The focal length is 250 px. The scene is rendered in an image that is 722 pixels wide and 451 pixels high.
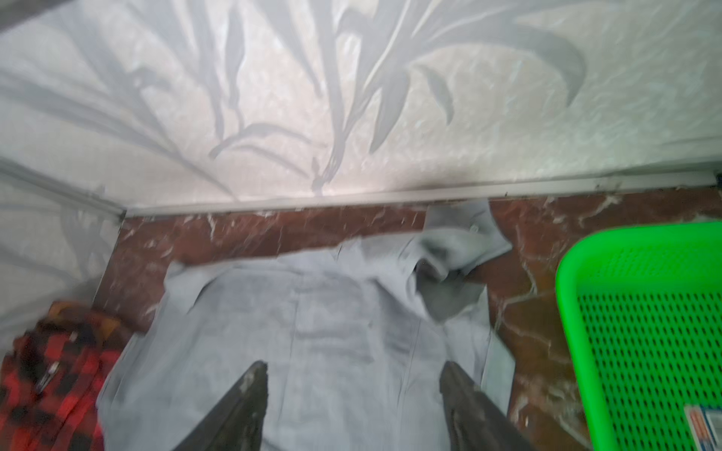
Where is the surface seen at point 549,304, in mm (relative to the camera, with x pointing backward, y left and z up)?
(-334, -262, -96)

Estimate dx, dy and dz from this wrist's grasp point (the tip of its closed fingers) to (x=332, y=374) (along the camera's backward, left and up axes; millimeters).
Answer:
(-290, 28, -158)

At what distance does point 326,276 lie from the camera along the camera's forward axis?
1.441 feet

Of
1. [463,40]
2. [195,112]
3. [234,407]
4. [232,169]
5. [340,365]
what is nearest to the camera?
[234,407]

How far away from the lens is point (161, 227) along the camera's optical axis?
605mm

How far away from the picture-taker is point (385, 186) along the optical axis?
0.468 m

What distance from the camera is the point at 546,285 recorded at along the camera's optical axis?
342 mm

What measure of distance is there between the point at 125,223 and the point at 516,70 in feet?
2.813

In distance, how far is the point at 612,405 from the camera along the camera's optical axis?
28.2 centimetres

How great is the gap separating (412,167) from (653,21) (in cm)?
26.1

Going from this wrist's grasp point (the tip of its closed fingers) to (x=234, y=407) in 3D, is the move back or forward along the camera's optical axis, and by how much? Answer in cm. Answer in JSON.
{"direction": "back", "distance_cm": 2.3}

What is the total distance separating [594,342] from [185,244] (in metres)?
0.714

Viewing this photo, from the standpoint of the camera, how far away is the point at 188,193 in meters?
0.578

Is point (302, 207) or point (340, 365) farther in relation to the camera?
point (302, 207)

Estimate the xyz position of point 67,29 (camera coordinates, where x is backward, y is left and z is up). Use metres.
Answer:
(-0.254, 0.283, 0.186)

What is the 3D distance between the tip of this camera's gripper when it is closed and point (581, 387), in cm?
26.0

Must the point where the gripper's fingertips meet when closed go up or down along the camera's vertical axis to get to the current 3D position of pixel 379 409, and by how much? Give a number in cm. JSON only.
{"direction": "down", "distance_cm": 18.6}

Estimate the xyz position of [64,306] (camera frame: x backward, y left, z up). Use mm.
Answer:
(-558, 633, -163)

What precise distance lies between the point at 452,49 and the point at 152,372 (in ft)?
2.149

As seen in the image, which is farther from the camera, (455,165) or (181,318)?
(181,318)

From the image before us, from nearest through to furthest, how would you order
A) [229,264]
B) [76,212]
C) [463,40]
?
[463,40]
[229,264]
[76,212]

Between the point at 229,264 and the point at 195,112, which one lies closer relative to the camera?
the point at 195,112

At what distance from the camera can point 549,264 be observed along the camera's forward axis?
349 mm

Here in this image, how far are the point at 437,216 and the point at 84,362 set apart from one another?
63.7 centimetres

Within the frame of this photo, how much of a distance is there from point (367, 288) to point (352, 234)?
0.092m

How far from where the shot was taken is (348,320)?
40.5 centimetres

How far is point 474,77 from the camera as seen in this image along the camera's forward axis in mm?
266
